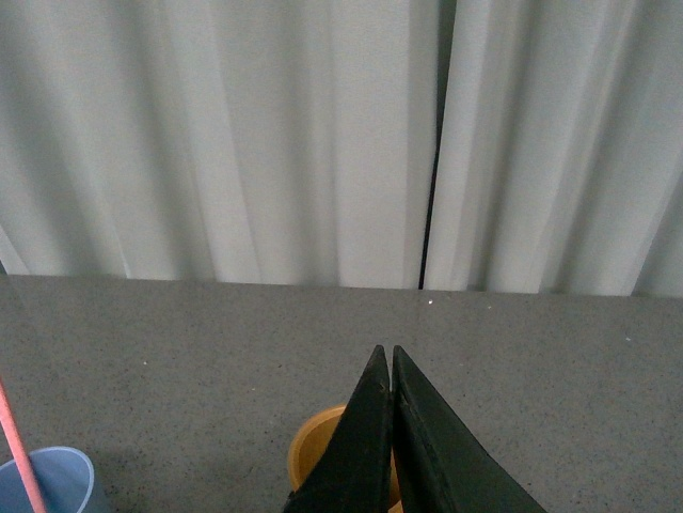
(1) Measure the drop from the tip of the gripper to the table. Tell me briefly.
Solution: The tips are 0.288 m up.
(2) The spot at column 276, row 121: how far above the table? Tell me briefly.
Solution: Its height is 0.242 m.
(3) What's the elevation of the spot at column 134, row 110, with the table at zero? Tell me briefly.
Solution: It's 0.254 m up.
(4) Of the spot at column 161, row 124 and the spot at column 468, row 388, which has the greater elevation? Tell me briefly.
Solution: It's the spot at column 161, row 124.
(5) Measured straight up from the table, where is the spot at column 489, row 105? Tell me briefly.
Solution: It's 0.261 m up.
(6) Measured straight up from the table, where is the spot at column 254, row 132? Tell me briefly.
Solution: It's 0.231 m up.
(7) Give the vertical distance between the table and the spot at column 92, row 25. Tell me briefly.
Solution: Its height is 0.351 m.
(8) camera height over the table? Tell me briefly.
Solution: It's 0.358 m up.
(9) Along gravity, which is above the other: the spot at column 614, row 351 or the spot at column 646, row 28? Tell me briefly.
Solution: The spot at column 646, row 28 is higher.
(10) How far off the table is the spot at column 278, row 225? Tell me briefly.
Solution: It's 0.098 m up.
